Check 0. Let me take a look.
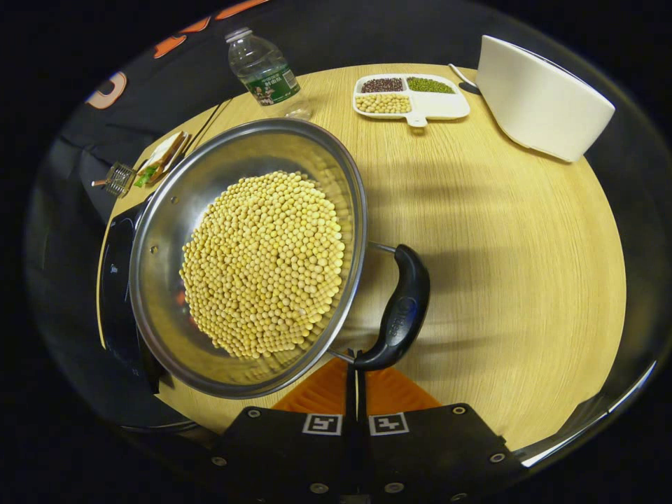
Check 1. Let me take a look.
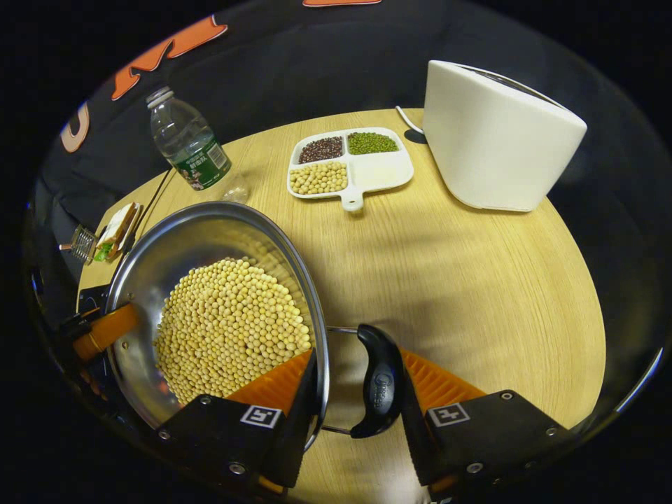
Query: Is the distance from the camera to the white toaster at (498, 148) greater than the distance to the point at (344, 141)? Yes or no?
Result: no
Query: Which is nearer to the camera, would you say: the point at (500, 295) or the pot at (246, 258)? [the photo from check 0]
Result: the point at (500, 295)
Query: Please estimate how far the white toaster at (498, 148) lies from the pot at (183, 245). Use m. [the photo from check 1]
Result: 0.317 meters
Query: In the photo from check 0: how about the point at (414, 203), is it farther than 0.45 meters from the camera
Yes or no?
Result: no
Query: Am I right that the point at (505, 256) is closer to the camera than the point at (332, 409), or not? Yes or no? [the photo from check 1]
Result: no
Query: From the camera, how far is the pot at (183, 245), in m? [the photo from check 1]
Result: 0.201 meters
